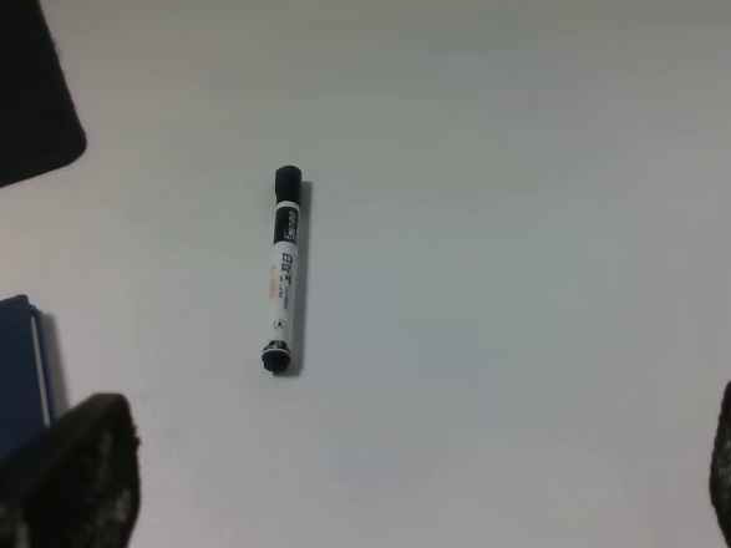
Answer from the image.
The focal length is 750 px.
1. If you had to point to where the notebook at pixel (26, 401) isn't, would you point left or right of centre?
right
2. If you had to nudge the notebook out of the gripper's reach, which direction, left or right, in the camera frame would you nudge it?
left
